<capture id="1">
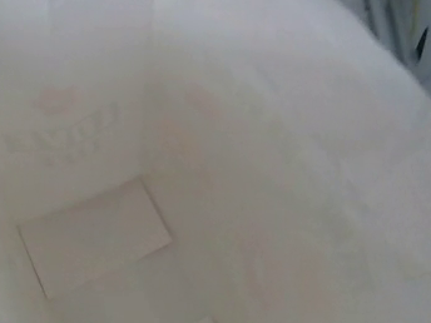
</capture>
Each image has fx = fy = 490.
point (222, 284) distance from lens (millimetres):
374
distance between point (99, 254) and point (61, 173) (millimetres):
82
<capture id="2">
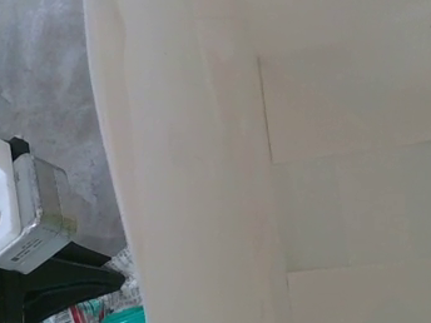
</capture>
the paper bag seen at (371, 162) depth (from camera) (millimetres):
301
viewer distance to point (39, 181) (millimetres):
203
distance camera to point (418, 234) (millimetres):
292
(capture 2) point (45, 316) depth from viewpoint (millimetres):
274
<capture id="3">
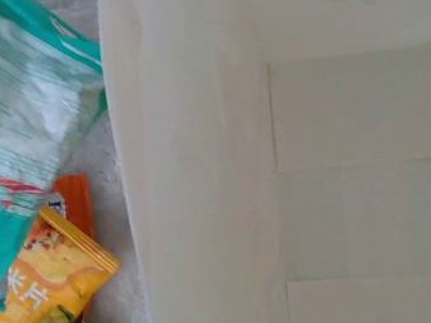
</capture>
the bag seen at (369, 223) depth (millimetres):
284
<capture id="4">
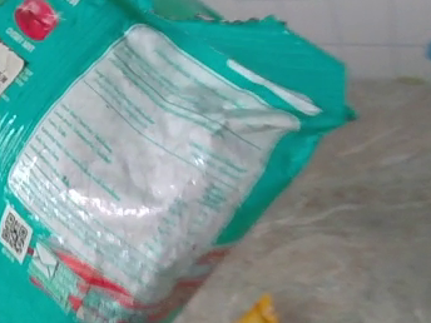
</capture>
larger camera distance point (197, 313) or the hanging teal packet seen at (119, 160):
point (197, 313)
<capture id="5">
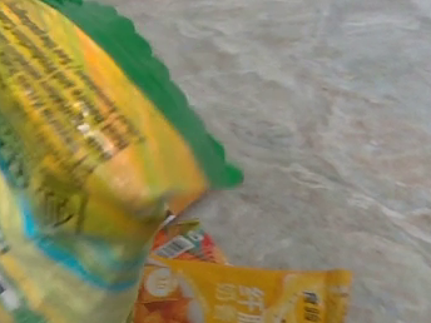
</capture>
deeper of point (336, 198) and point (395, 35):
point (395, 35)
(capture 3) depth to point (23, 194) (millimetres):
193
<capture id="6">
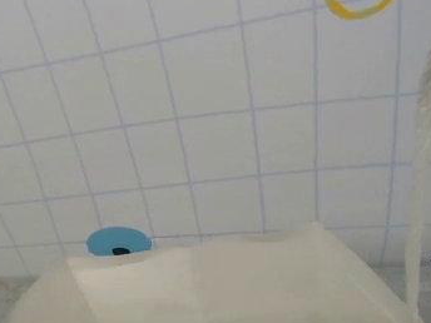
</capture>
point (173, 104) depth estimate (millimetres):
523
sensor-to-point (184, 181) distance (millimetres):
568
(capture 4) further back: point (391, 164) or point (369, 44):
point (369, 44)
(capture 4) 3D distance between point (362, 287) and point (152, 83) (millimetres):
406
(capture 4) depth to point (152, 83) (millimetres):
119
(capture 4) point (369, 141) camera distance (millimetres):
605
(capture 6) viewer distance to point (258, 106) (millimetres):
514
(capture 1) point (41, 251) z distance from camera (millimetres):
377
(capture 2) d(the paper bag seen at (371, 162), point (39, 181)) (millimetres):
193
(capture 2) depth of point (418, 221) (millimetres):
293
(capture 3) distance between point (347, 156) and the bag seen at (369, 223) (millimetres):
40
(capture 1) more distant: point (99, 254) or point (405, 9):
point (405, 9)
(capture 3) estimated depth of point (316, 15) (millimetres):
270
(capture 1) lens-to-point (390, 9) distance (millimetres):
539
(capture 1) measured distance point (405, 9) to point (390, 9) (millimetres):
22
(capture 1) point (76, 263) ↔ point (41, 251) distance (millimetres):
30
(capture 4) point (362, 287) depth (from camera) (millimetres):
470
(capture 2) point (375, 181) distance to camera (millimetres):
300
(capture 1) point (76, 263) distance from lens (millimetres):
377
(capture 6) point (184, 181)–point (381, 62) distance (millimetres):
234
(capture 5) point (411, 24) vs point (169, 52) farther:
point (411, 24)
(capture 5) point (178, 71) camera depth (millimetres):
526
